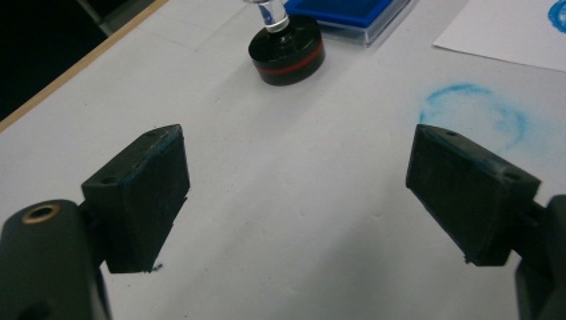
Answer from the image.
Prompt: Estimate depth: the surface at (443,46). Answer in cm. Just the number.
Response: 17.7

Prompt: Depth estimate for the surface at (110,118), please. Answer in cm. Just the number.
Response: 26.2

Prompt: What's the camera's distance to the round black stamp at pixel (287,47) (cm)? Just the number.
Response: 19.2

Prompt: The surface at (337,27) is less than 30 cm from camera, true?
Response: Yes

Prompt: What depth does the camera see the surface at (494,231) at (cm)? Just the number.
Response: 7.0

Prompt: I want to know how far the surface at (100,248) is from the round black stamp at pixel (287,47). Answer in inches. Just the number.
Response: 6.5

